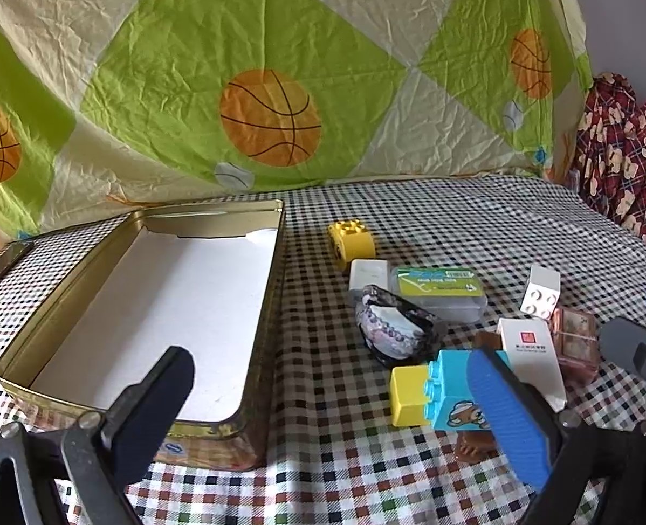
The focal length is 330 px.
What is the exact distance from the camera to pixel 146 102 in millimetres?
398

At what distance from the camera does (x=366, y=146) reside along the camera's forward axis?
0.52 metres

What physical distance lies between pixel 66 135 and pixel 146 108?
0.529 ft

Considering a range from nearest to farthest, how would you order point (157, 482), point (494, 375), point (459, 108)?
point (494, 375)
point (157, 482)
point (459, 108)

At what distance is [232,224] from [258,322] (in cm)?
22.3

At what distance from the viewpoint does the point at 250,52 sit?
1.318 ft

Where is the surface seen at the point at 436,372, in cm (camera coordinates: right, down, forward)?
(5.7, 5.6, 15.2)

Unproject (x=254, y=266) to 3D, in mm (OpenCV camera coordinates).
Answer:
(-70, 4, 334)

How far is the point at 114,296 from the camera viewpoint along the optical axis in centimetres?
28.2

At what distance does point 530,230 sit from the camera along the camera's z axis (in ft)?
1.34

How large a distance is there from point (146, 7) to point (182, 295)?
41.9cm

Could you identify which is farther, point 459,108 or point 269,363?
point 459,108

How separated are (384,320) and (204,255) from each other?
0.23 m

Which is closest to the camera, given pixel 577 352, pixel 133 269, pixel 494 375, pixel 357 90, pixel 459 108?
pixel 494 375

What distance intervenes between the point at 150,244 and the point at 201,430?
297mm

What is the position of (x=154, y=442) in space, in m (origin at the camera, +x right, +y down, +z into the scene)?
(-0.048, 0.052, 0.075)

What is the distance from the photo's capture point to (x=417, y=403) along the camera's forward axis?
166mm

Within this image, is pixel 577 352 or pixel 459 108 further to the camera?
pixel 459 108

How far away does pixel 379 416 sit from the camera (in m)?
0.19

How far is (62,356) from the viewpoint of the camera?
0.21 m

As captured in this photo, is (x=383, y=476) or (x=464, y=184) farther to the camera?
(x=464, y=184)

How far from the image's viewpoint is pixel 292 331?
0.26 metres

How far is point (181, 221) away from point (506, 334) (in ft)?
1.21
